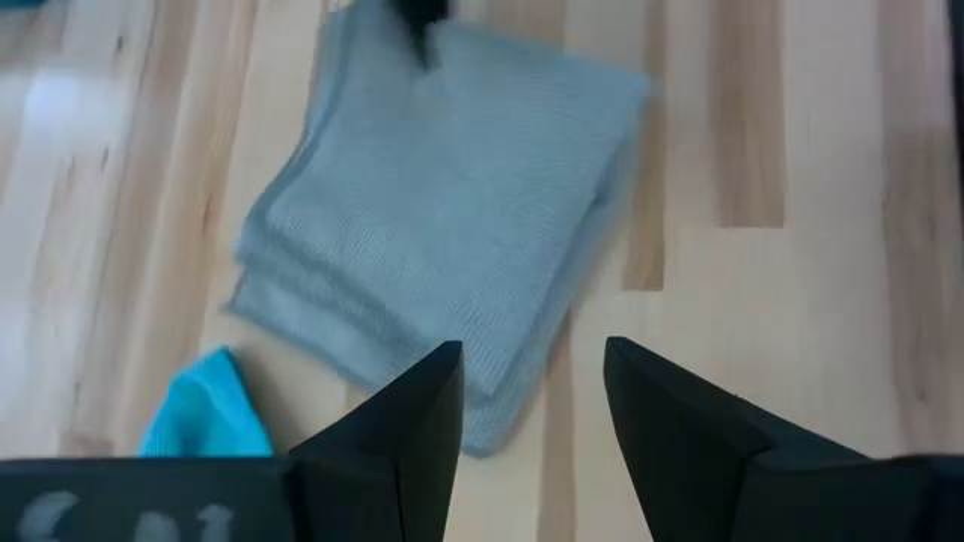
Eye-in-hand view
Question: Compute the distance between the fingertips and the grey towel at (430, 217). (in centimeters) No need to be exact. Digits only.
Answer: 12

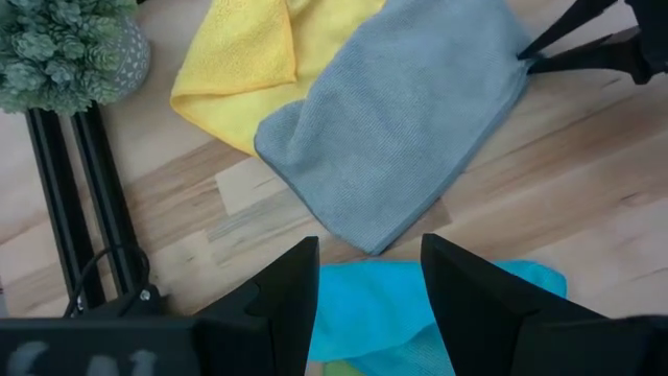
Question: Compute the distance between the fingertips and the grey towel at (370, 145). (in centimeters) No need to be exact. Digits only.
Answer: 18

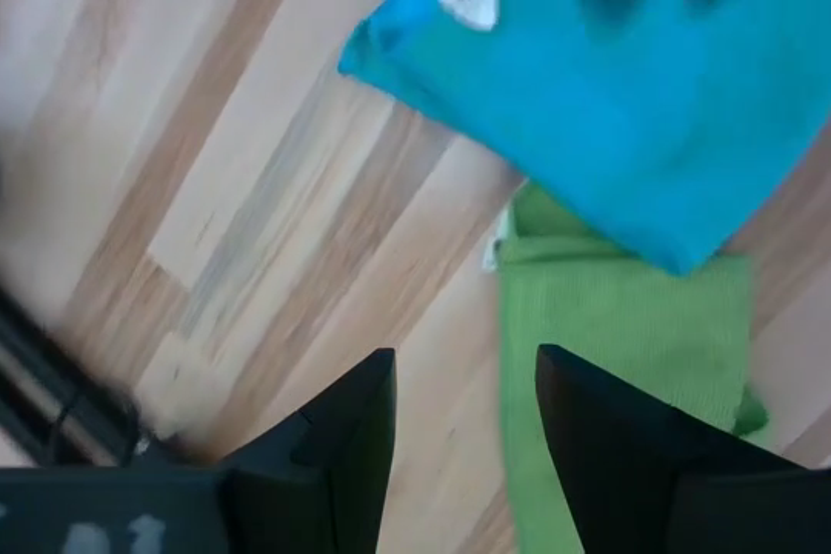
Question: Compute the distance between the fingertips and the green towel at (653, 323). (in centimeters) No need to be exact. Digits only.
Answer: 16

